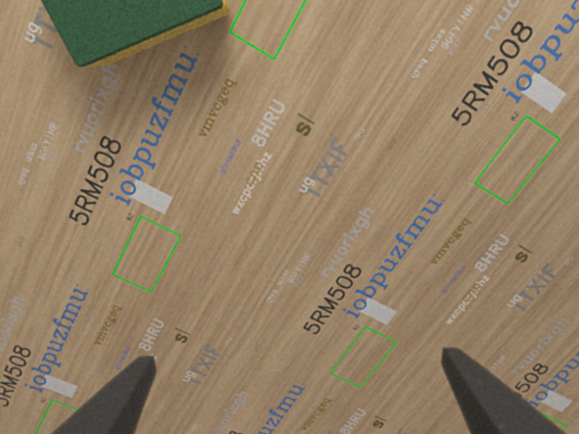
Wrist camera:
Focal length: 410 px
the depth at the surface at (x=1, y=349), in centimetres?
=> Close to 36.5 cm.
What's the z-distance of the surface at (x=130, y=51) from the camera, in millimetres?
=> I'd say 260 mm.
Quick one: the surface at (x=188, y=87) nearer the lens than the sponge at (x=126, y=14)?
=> nope
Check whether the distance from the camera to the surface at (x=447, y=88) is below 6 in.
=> nope
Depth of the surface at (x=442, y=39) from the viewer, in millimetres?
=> Estimated at 276 mm.
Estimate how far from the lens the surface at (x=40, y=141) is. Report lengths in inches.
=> The surface at (x=40, y=141) sits about 11.8 in away.
